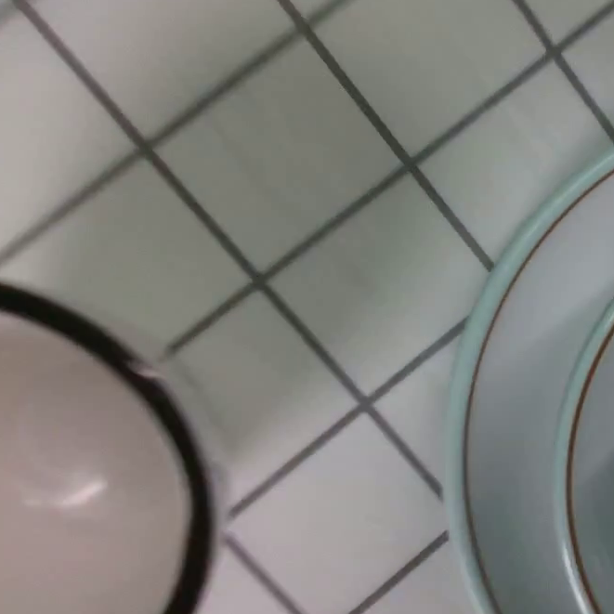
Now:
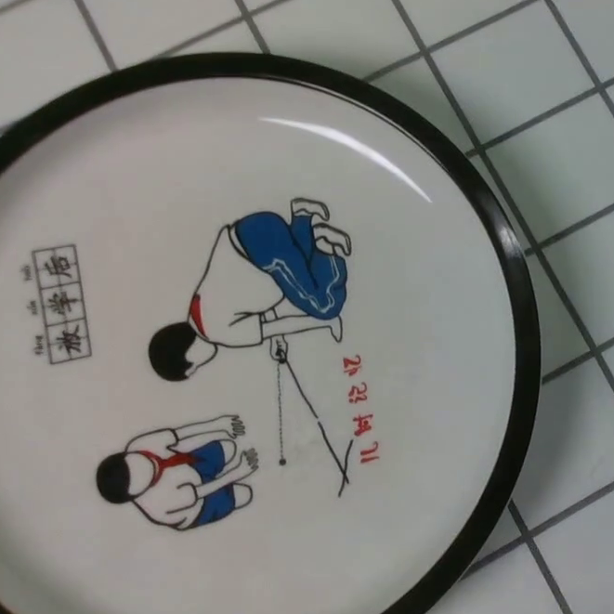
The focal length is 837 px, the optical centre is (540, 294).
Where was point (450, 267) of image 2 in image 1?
out of view
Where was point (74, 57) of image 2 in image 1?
out of view
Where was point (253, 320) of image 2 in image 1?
out of view
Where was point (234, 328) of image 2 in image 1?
out of view
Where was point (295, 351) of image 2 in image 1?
out of view
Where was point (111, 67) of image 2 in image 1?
out of view
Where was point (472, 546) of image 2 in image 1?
out of view
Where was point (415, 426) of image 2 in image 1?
out of view
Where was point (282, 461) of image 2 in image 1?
out of view
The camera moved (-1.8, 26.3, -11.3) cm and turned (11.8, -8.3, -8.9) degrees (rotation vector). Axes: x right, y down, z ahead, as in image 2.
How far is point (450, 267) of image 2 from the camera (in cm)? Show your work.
In image 1: out of view, so can't triangulate
Depth ≈ 26.6 cm
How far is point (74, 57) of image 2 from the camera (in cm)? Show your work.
In image 1: out of view, so can't triangulate
Depth ≈ 28.3 cm
